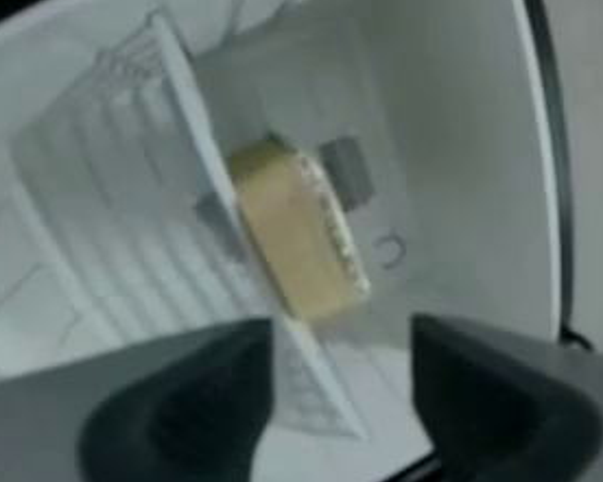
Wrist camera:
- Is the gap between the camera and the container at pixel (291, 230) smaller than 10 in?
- Yes
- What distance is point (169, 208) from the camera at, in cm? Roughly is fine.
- 33 cm
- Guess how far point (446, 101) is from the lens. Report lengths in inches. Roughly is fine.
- 9 in
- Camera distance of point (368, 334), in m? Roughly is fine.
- 0.39 m
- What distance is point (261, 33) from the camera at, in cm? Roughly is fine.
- 25 cm
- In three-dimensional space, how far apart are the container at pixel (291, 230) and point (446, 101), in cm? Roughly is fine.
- 17 cm
